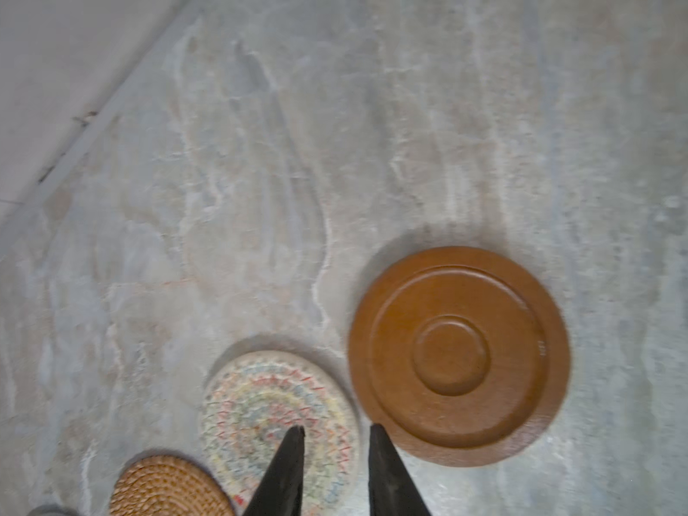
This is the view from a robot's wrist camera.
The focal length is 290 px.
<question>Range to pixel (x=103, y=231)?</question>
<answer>About 209mm.</answer>
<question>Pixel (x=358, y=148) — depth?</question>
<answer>Approximately 168mm.</answer>
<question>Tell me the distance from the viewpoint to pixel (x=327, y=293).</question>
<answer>Maybe 174mm.</answer>
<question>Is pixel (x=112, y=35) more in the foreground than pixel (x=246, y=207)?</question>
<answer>No.</answer>
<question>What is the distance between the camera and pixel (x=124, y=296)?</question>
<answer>I'd estimate 206mm.</answer>
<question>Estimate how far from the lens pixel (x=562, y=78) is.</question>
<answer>Roughly 149mm from the viewpoint.</answer>
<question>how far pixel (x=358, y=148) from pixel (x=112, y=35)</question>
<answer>It comes to 205mm.</answer>
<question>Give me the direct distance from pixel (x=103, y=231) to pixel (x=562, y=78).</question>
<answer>Around 297mm, point to point.</answer>
